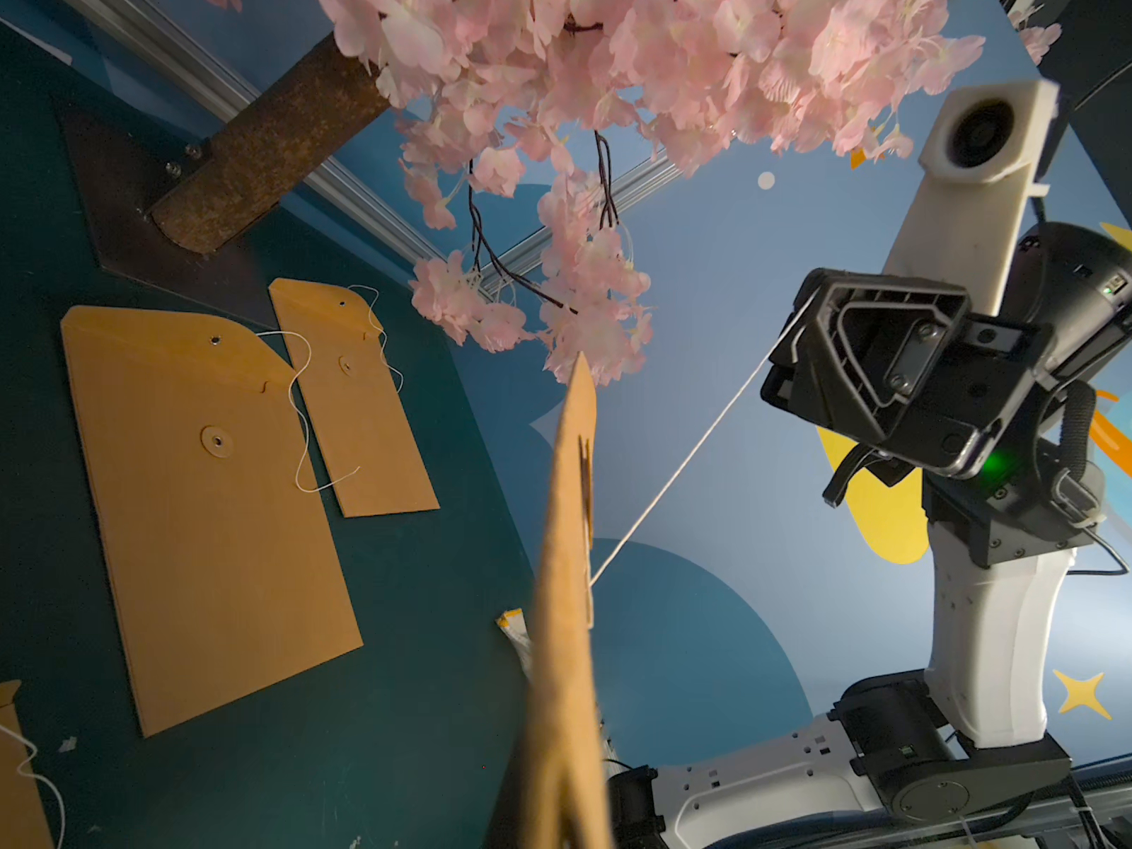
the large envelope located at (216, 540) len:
24.1 centimeters
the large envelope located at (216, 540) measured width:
13.2 centimeters
